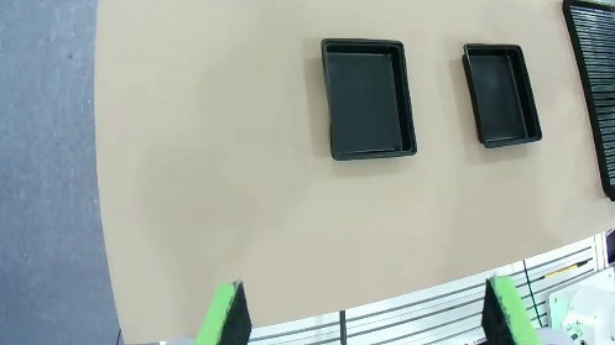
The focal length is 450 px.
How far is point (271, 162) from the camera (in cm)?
64.0
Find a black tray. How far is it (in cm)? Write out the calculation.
Pixel: (371, 126)
Opposite edges: (363, 40), (374, 157)
Apparent span = sqrt((374 - 363)^2 + (157 - 40)^2) = 118 px
True span: about 18.7 cm
Depth = focal length * true span / apparent span = 450 * 18.7 / 118 = 71.3 cm
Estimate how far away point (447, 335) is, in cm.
84.6
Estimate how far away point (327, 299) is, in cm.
63.7
